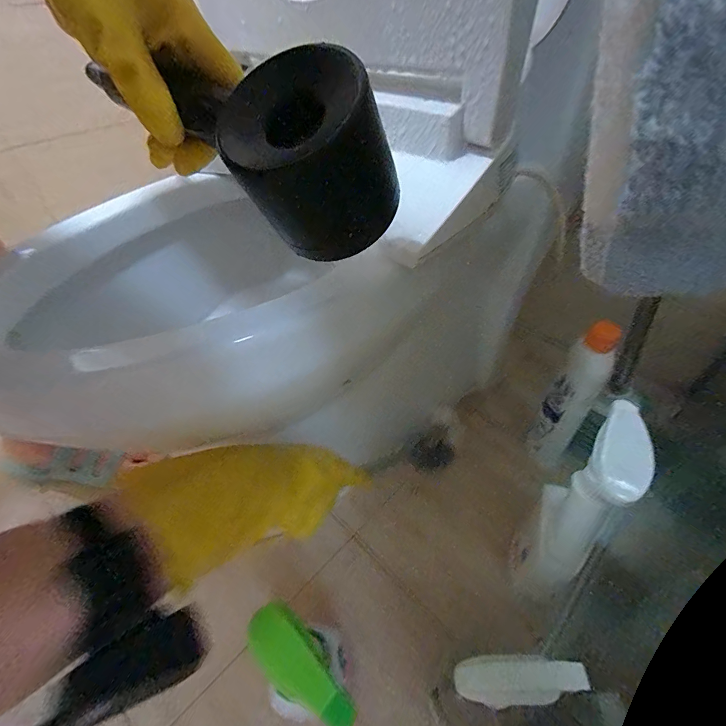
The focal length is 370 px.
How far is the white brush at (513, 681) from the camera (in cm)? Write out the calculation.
Opposite edges: (453, 684), (589, 679)
Actual size parallel to the image plane ≈ 9.7 cm
Size in the image = sqrt((589 - 453)^2 + (684 - 679)^2) = 136 px
Depth = focal length * actual size / size in the image = 370 * 9.7 / 136 = 26.4 cm
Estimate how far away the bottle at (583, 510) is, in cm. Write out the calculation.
Opposite edges: (645, 424), (513, 585)
Actual size parallel to the image plane ≈ 22.0 cm
Size in the image = sqrt((645 - 513)^2 + (585 - 424)^2) = 208 px
Depth = focal length * actual size / size in the image = 370 * 22.0 / 208 = 39.1 cm
